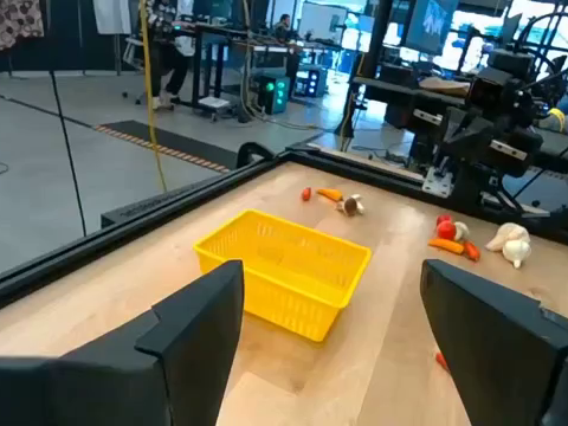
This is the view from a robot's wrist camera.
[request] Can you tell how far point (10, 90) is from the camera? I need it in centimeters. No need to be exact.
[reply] Looks like 405 centimeters.
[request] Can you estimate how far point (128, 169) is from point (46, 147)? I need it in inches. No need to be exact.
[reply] About 27 inches, straight-line.
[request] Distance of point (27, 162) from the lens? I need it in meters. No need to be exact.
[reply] It's 2.57 meters away.
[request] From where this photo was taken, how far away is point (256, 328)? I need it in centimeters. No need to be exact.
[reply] Looks like 35 centimeters.
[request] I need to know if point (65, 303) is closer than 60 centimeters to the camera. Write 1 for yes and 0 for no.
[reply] 1
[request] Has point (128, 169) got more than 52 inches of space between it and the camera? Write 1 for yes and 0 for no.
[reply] 1
